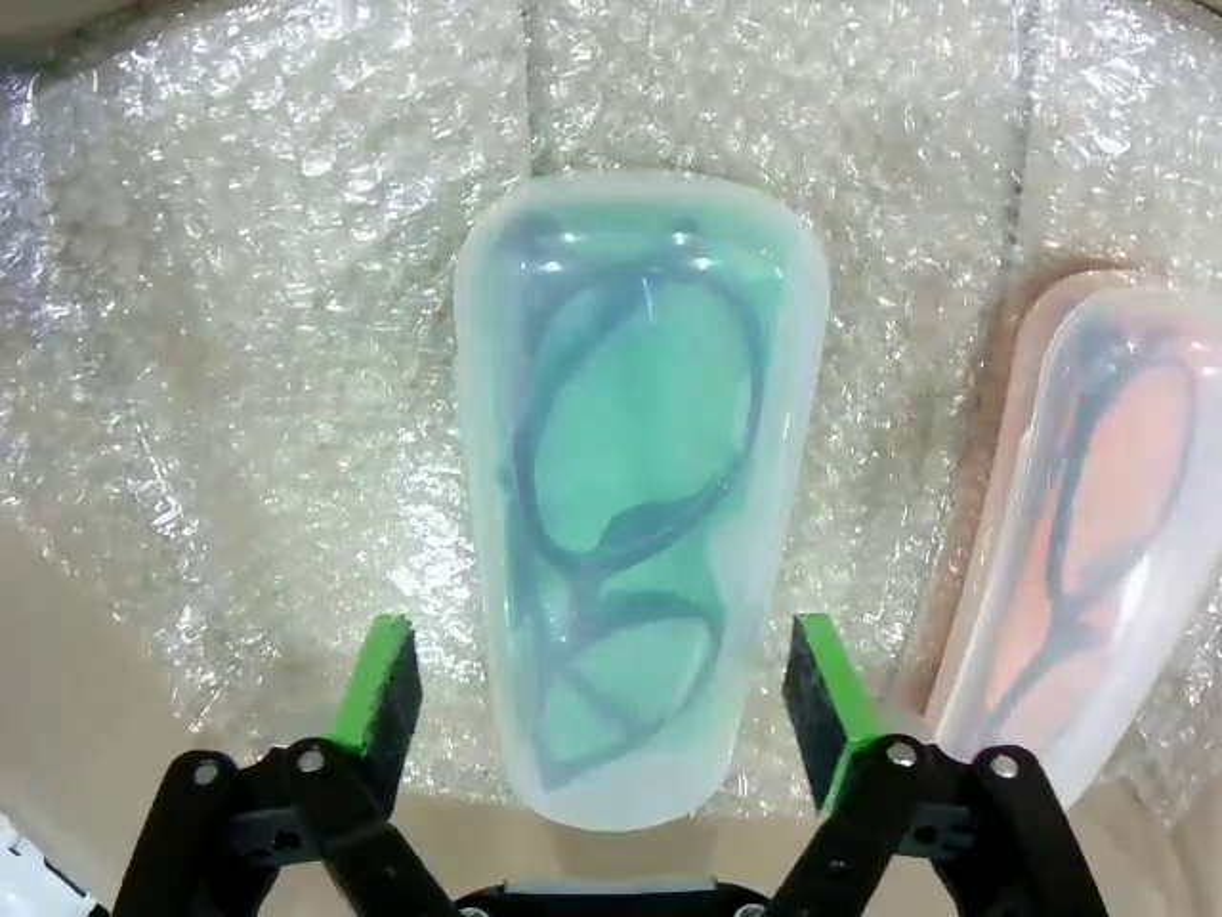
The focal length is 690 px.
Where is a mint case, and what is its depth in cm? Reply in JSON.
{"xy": [640, 497], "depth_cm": 14.0}
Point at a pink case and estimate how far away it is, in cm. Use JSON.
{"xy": [1079, 518], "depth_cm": 12.3}
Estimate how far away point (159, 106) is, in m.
0.11
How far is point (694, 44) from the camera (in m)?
0.10
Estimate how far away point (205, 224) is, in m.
0.12
